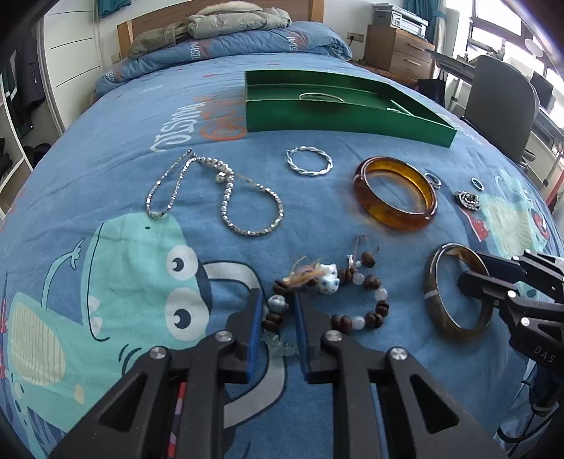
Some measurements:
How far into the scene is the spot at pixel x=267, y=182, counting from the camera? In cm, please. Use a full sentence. From the viewpoint of this photo, the spot at pixel x=267, y=182 is 16.3 cm away.
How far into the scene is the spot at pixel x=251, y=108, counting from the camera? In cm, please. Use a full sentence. From the viewpoint of this photo, the spot at pixel x=251, y=108 is 18.4 cm away.
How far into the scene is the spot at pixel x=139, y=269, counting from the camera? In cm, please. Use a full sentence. From the viewpoint of this photo, the spot at pixel x=139, y=269 is 12.0 cm away.
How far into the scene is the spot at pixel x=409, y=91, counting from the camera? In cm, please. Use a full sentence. From the viewpoint of this photo, the spot at pixel x=409, y=91 is 48.3 cm away.
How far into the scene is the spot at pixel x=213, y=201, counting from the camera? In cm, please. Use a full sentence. From the viewpoint of this photo, the spot at pixel x=213, y=201 is 15.3 cm away.
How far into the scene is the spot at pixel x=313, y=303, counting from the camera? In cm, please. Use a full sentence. From the viewpoint of this photo, the spot at pixel x=313, y=303 is 11.5 cm away.
